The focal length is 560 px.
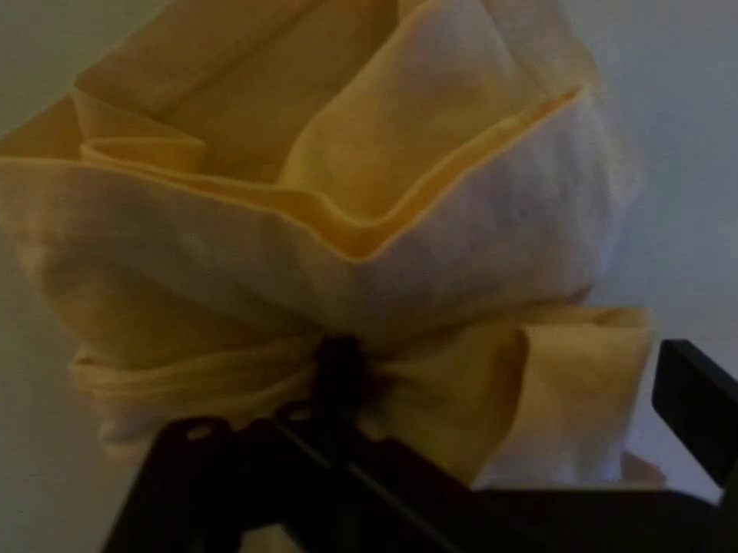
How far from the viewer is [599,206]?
0.142 meters

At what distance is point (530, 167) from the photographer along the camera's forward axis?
131 mm

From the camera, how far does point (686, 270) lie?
0.167 metres

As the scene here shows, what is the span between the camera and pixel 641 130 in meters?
0.154

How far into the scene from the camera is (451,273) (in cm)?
13.6

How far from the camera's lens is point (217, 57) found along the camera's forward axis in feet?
0.472

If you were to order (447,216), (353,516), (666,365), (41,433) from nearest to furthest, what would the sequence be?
(353,516) < (447,216) < (666,365) < (41,433)

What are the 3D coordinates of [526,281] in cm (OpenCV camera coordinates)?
(4.0, 0.1, 14.3)

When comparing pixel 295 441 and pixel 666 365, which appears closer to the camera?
pixel 295 441

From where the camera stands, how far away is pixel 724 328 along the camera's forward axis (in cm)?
17.3

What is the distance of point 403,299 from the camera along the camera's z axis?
0.450ft

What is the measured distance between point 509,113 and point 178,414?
0.385 feet

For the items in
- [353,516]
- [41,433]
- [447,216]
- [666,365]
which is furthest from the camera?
[41,433]

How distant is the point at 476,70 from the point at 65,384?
0.153 m

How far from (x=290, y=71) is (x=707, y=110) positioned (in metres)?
0.114

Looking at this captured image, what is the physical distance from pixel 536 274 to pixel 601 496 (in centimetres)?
6.3

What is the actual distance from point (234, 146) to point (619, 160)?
0.104 meters

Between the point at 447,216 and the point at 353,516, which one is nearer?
the point at 353,516

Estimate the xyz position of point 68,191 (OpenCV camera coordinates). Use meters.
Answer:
(-0.068, -0.019, 0.132)

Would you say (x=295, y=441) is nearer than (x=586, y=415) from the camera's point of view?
Yes

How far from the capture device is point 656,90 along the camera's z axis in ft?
0.495

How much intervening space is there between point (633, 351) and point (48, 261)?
0.143 m

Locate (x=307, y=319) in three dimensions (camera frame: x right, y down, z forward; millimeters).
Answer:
(-16, 11, 150)
